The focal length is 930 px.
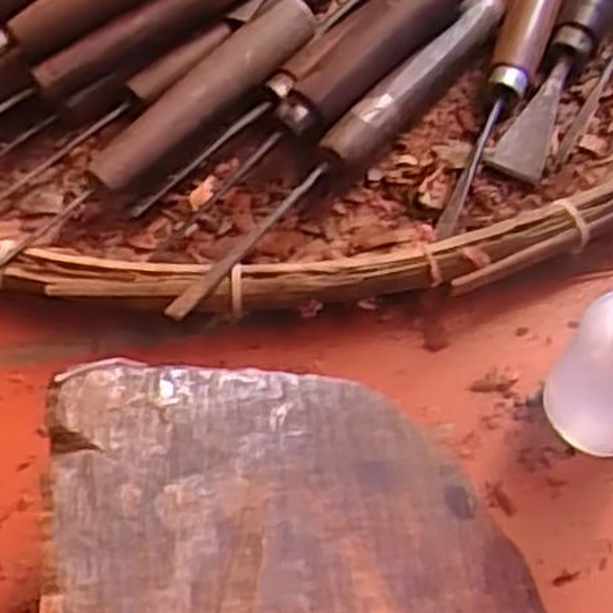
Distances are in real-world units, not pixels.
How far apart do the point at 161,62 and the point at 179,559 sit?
0.655ft

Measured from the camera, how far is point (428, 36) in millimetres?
349

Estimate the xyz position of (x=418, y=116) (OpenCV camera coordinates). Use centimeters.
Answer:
(4.3, -7.3, 35.3)

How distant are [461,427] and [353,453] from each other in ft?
0.197

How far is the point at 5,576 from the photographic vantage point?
0.282m

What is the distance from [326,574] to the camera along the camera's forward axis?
23.2 centimetres

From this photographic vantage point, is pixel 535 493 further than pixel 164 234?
No

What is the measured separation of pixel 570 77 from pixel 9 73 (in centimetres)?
21.2

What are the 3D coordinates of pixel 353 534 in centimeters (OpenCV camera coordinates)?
(1.2, 5.9, 24.2)

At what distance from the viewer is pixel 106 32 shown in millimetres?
336

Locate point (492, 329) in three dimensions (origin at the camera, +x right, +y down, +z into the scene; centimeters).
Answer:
(6.5, 0.8, 32.4)

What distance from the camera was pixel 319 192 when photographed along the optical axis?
13.16 inches

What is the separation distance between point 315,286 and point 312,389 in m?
0.055

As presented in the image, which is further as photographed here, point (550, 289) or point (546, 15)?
point (546, 15)

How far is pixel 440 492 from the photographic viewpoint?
26.8 centimetres

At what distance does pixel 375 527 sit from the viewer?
0.810ft

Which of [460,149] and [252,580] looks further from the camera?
[460,149]

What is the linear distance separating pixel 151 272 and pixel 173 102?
0.066m

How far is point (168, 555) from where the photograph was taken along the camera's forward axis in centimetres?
21.7

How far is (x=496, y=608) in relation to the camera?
0.845 ft

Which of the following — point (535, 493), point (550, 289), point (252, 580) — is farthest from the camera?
point (550, 289)

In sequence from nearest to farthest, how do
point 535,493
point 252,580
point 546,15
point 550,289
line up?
point 252,580 < point 535,493 < point 550,289 < point 546,15

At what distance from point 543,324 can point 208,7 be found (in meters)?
0.173
